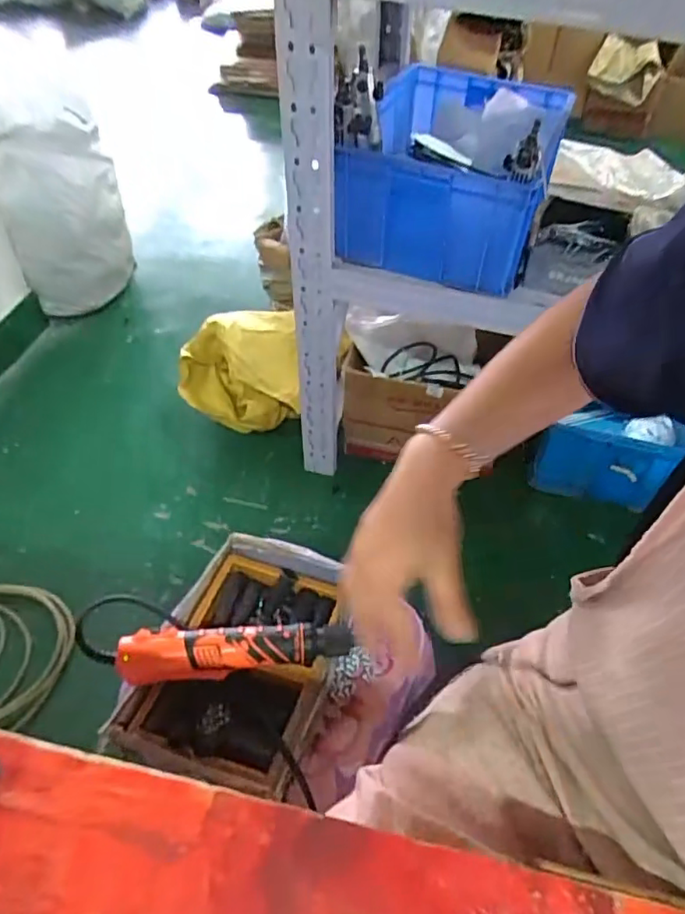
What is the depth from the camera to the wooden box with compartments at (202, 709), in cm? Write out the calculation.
Edge pixels: (278, 539), (197, 780)
True span parallel to the image plane ≈ 27.4 cm
Span in pixels = √((278 - 197)² + (780 - 539)²) = 254 px
Focal length ≈ 570 px
Distance = focal length · true span / span in pixels = 570 · 27.4 / 254 = 61.5 cm
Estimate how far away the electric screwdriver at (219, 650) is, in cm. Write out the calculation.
Edge pixels: (114, 659), (353, 639)
True span parallel to the image plane ≈ 24.1 cm
Span in pixels = √((353 - 114)² + (659 - 639)²) = 240 px
Distance = focal length · true span / span in pixels = 570 · 24.1 / 240 = 57.2 cm
